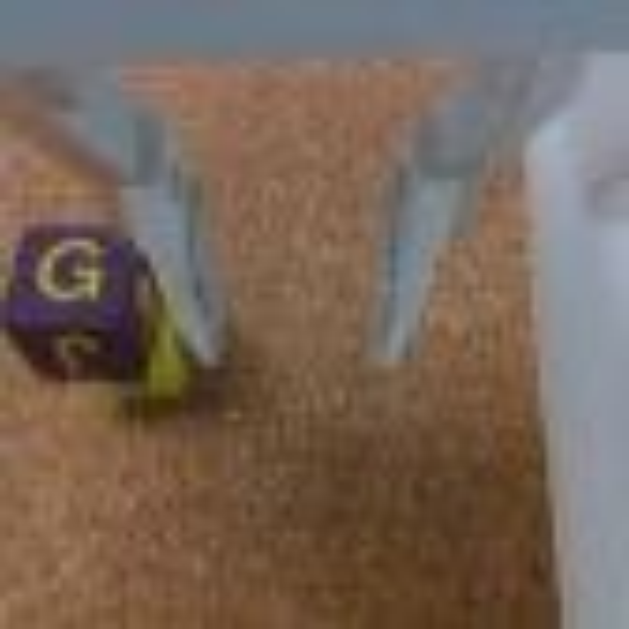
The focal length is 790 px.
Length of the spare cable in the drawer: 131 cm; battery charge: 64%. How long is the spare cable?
131 cm

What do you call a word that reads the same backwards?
A palindrome

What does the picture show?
An open gripper is above a brown speckled surface, with a purple lettered block and a yellow object on the left and a white object on the right.

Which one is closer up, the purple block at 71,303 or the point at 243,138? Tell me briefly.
I'd say the purple block at 71,303.

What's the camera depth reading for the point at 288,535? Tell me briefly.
Roughly 259 mm.

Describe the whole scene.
Two grey gripper fingers reach down over a speckled brown, cork-like surface. On the left, a purple block with yellow lettering sits on or against something yellow, partly behind a finger. A white object with a raised edge runs along the right side.

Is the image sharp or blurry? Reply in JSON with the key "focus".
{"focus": "blurry"}

